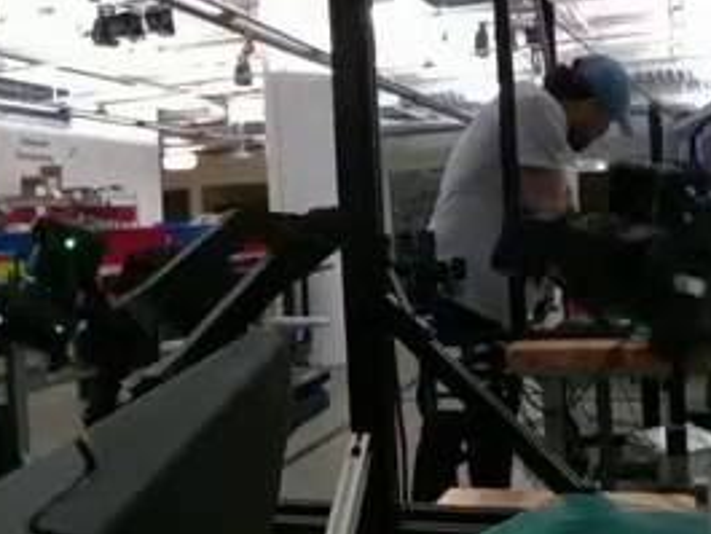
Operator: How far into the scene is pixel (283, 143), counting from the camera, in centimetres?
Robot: 586.3 centimetres.
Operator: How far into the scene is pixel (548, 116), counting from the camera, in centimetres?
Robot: 218.4 centimetres.
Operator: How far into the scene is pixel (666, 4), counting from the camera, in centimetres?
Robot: 539.8 centimetres.
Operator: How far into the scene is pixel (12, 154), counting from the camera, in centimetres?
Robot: 575.1 centimetres.
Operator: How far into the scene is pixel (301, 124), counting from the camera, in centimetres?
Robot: 589.6 centimetres.
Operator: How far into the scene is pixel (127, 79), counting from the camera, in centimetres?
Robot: 579.5 centimetres.
